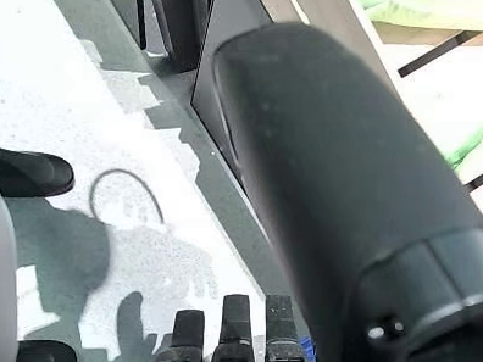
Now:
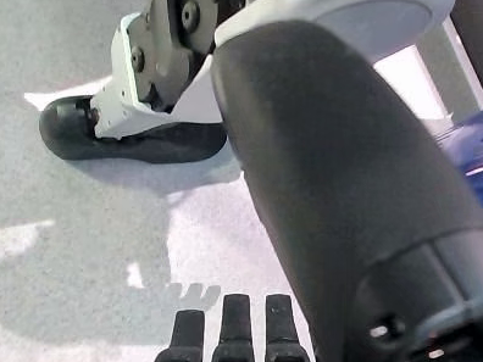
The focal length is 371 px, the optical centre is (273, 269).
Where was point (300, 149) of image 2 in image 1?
on the gripper
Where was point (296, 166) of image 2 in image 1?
on the gripper
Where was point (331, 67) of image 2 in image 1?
on the gripper
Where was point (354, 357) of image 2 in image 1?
on the gripper
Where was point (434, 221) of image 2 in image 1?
on the gripper
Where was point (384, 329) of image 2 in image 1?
on the gripper
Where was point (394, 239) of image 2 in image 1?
on the gripper
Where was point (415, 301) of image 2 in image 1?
on the gripper
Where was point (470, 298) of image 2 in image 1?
on the gripper
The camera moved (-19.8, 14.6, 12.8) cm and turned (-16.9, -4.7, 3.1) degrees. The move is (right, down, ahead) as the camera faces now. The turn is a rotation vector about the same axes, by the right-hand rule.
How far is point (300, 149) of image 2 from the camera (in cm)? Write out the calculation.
Same point in image 1: it moves with the camera, so can't triangulate
Depth by eye ≈ 5.9 cm
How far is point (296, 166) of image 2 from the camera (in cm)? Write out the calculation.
Same point in image 1: it moves with the camera, so can't triangulate
Depth by eye ≈ 5.8 cm
